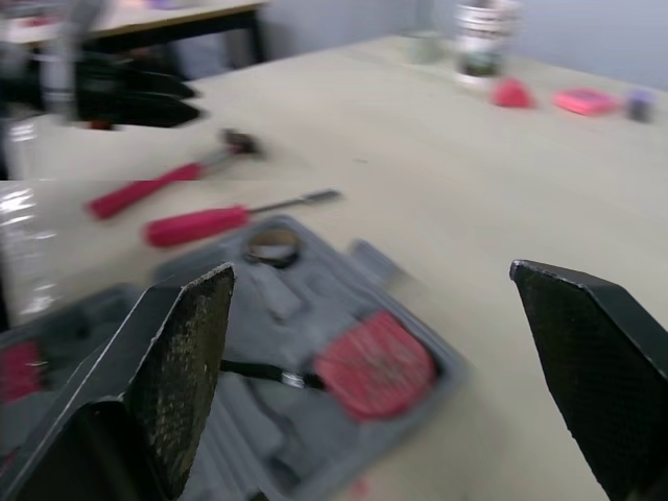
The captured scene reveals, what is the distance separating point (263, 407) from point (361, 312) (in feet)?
0.275

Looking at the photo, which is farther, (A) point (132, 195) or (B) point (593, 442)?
(A) point (132, 195)

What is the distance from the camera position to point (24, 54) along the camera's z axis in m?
0.316

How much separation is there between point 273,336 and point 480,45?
1.656 feet

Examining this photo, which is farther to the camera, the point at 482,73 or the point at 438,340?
the point at 482,73

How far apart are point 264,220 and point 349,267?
0.338ft

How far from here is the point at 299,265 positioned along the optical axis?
301 mm

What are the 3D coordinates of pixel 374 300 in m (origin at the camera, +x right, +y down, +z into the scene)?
(0.026, 0.031, 0.267)

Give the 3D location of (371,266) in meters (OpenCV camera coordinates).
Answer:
(0.026, 0.010, 0.289)

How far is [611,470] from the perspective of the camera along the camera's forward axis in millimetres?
67

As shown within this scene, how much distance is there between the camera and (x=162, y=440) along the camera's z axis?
62 millimetres

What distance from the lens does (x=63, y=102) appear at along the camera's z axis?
0.326 meters

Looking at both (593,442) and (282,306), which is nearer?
(593,442)

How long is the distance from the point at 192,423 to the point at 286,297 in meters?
0.206

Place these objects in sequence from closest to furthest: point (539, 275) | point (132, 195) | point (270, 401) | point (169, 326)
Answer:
1. point (169, 326)
2. point (539, 275)
3. point (270, 401)
4. point (132, 195)

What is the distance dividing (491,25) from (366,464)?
0.558 m

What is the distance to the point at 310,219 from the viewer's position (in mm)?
356

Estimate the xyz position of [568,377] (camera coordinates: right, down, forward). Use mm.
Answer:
(46, 24, 78)

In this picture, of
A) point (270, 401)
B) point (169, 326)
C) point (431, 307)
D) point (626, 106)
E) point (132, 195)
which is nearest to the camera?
point (169, 326)

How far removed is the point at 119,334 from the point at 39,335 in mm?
254

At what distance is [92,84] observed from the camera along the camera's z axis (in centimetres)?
32.7

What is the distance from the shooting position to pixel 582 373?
7.4cm

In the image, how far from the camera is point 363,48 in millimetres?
805
